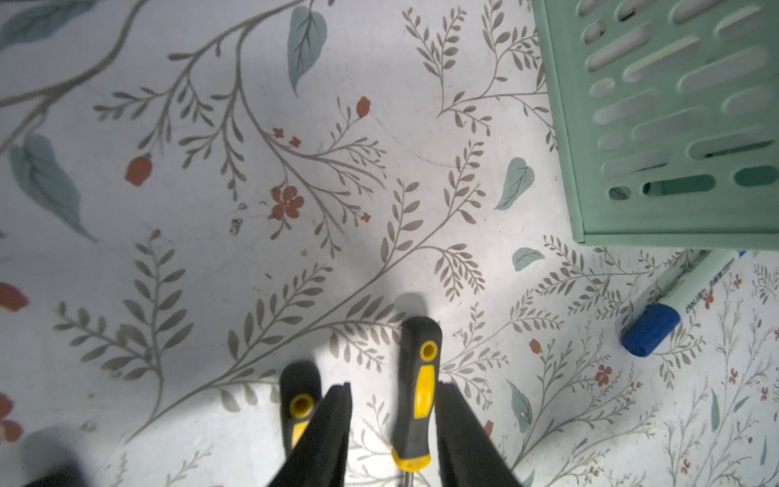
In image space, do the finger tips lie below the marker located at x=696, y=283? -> Yes
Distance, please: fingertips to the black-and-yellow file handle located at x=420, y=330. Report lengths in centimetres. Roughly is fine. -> 3 centimetres
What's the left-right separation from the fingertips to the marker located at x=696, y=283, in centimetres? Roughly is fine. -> Right by 21 centimetres
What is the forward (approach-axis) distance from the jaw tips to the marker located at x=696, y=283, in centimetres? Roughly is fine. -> 9 centimetres
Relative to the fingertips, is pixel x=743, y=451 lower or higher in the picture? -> Lower
